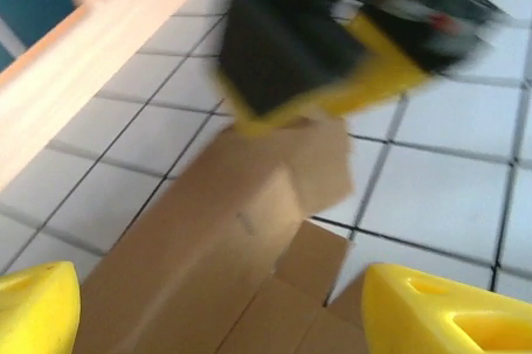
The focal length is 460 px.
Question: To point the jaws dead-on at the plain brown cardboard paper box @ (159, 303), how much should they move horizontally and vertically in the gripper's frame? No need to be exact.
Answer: 3 centimeters to the left / 10 centimeters down

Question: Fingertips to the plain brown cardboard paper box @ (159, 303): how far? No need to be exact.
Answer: about 14 centimeters

